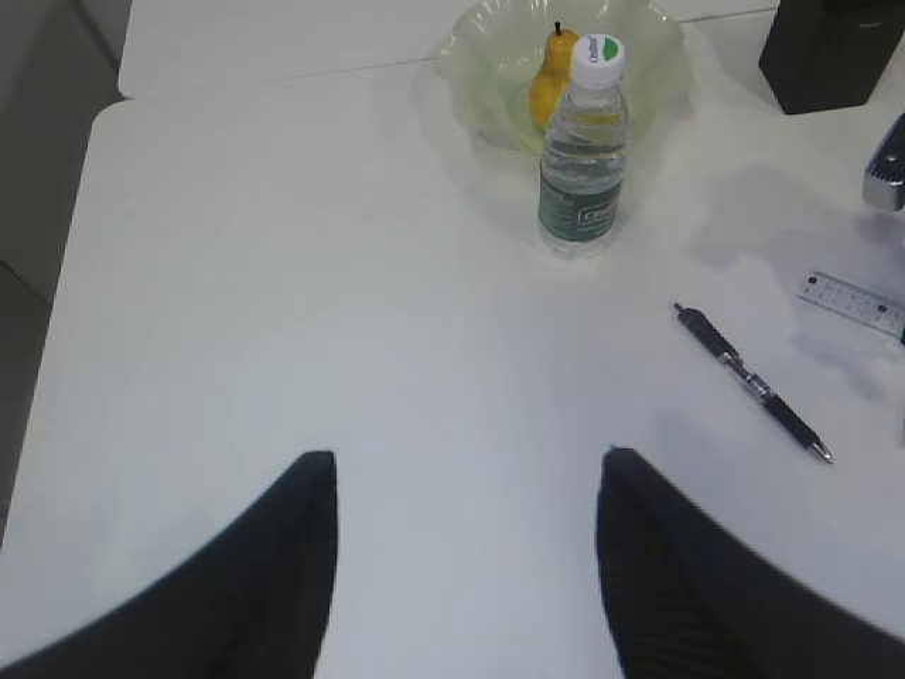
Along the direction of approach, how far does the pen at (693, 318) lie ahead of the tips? 14.8in.
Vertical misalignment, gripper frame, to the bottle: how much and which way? Up 0.9in.
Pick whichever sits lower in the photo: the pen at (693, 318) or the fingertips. The fingertips.
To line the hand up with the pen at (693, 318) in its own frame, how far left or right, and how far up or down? Right 6.7in, then down 4.4in.
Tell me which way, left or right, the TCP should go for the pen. Right.
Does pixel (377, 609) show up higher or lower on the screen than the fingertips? Lower.
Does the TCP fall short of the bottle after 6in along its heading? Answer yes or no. Yes.
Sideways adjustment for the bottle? Right 3.3in.
